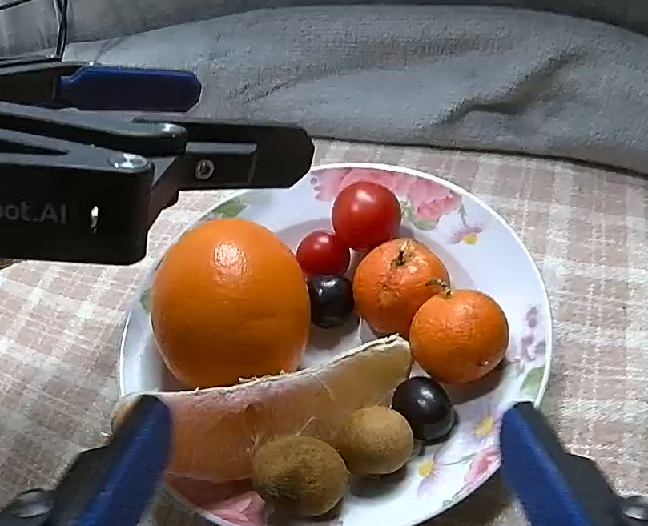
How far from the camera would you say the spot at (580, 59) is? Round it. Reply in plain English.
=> The spot at (580, 59) appears at a camera distance of 24 centimeters.
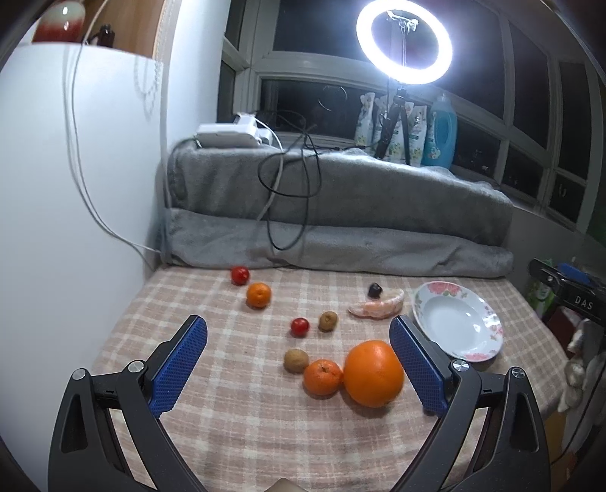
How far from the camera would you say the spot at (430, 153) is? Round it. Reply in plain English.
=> The spot at (430, 153) appears at a camera distance of 68 centimeters.
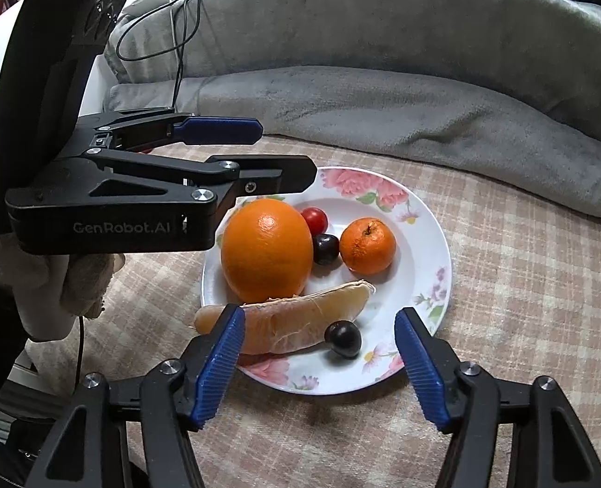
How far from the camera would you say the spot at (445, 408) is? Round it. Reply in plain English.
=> The spot at (445, 408) appears at a camera distance of 6 centimeters.
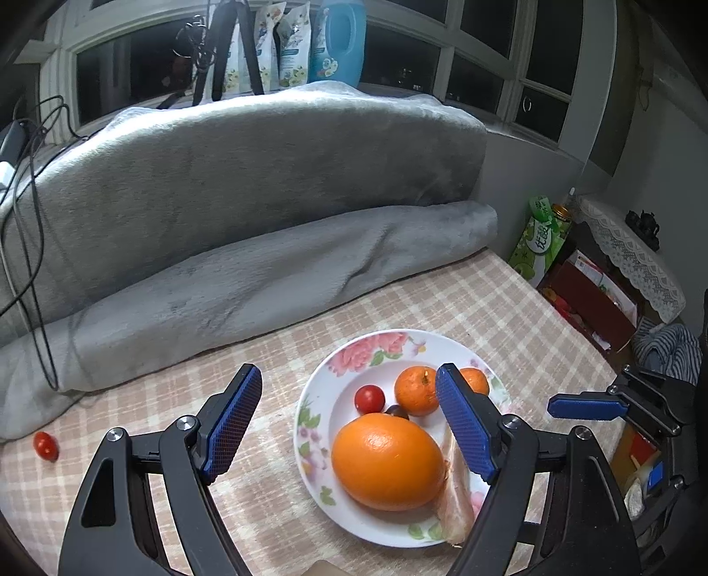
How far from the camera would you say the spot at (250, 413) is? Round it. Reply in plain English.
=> The spot at (250, 413) appears at a camera distance of 10 centimeters.
